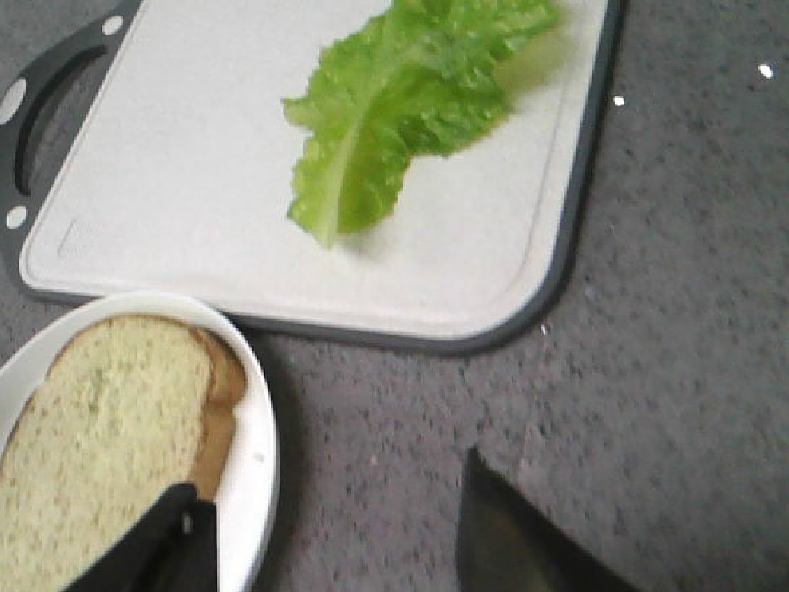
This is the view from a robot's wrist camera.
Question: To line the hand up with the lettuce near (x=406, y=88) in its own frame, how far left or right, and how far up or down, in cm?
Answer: Move 3.5 centimetres to the right and 6.0 centimetres up.

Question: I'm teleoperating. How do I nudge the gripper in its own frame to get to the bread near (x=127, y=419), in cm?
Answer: In the end effector's own frame, reaching the bread near (x=127, y=419) takes a move of 8.8 centimetres to the left, 7.5 centimetres down and 18.3 centimetres forward.

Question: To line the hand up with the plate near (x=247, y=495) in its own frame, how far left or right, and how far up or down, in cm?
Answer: The sideways and vertical offset from the gripper's axis to the plate near (x=247, y=495) is 3.3 centimetres to the left and 9.1 centimetres down.

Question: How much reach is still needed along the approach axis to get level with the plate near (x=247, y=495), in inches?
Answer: I'd say 5.9 inches.

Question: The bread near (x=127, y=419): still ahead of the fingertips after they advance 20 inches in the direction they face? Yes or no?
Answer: No.

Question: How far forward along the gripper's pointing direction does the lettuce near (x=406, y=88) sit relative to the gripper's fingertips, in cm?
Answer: The lettuce near (x=406, y=88) is 25.1 centimetres ahead.

